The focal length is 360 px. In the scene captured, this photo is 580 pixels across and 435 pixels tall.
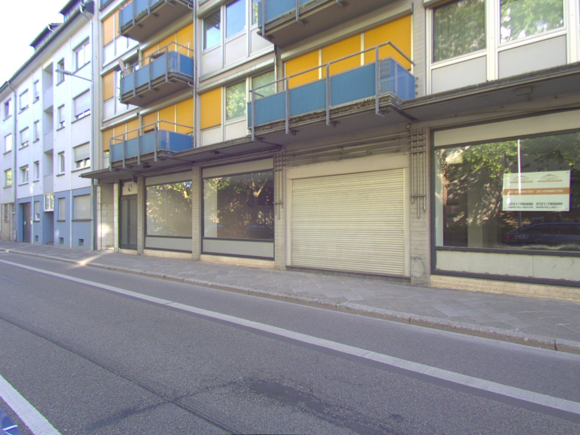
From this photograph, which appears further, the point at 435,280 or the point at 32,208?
the point at 32,208

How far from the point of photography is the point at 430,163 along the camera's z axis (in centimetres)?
796

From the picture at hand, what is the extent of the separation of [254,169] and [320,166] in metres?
2.47

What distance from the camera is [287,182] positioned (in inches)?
413

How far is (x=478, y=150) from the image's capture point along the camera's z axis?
8.26 m

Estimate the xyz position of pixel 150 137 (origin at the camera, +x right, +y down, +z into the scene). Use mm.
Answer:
(-4891, -2741, 12401)

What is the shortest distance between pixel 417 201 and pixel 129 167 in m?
10.8

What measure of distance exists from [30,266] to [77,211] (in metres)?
7.26

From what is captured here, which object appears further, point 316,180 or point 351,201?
point 316,180

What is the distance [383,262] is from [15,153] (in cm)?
3116

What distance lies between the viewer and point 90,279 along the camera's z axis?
33.3 feet

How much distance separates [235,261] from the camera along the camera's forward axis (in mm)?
11788

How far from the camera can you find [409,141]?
832cm

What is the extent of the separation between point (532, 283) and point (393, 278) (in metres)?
2.60

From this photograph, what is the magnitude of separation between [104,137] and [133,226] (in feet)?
17.5

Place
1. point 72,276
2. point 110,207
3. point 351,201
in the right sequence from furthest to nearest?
point 110,207
point 72,276
point 351,201

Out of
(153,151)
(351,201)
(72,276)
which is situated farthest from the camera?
(153,151)

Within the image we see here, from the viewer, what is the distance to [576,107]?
6.58 meters

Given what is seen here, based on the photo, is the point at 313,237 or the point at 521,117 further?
the point at 313,237

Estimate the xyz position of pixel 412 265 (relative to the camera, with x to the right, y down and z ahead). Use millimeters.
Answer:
(2724, 1043, 8247)

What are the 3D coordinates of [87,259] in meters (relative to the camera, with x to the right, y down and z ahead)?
(-8.74, 1.75, 15.14)

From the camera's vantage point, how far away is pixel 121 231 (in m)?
16.7

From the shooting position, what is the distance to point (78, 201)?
1988 cm
